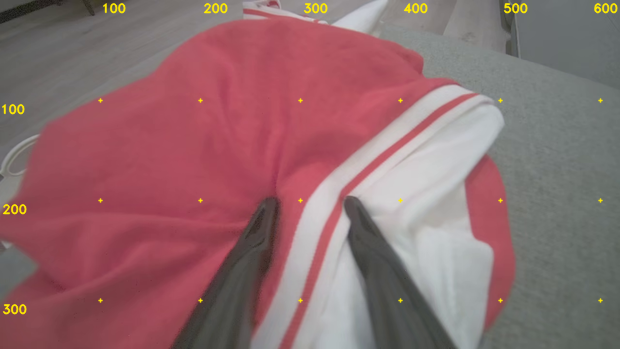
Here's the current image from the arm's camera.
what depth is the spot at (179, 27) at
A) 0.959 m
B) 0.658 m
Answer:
A)
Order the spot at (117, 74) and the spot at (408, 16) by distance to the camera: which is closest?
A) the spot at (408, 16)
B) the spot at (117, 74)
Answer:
B)
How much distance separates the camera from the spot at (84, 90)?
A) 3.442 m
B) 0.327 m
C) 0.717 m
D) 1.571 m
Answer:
C)
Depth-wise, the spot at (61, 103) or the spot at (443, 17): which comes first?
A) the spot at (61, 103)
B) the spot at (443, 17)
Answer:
A)
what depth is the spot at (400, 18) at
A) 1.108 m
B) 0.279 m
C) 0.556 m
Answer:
A)
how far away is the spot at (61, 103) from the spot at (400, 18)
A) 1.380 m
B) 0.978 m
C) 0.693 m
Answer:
A)
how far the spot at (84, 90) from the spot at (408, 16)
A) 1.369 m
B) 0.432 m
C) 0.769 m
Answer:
A)
